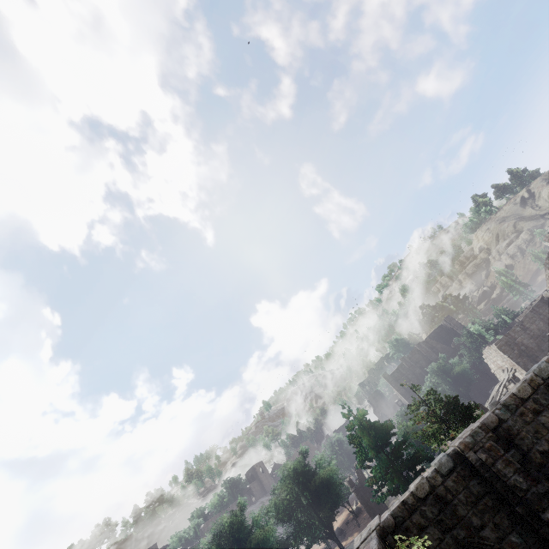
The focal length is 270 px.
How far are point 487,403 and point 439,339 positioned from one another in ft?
116

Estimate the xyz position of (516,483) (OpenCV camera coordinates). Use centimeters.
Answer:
(768, 662, 870)

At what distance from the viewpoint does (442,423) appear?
16141 millimetres

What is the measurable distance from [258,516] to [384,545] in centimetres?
3126

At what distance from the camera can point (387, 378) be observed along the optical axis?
181 ft

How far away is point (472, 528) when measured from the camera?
8820mm

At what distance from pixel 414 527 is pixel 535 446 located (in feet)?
16.3

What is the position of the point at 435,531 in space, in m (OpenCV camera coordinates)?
(5.29, 8.45, 9.02)

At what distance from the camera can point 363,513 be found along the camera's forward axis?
48125 millimetres

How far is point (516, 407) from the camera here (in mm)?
9992

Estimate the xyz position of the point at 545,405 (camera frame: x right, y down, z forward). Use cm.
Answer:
(971, 468, 981)

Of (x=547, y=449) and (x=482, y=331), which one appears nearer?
(x=547, y=449)

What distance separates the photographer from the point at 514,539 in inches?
333

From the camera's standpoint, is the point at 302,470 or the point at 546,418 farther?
the point at 302,470

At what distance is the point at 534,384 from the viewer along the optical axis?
10.2 metres

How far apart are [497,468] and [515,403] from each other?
2474mm

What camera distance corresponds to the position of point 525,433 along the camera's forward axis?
959 cm

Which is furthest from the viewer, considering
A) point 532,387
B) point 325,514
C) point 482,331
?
point 482,331

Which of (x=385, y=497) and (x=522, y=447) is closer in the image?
(x=522, y=447)

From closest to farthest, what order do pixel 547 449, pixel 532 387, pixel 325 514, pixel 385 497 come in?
pixel 547 449
pixel 532 387
pixel 385 497
pixel 325 514

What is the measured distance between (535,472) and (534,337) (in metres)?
33.5

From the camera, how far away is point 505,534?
28.1 ft

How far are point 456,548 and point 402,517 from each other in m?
1.59
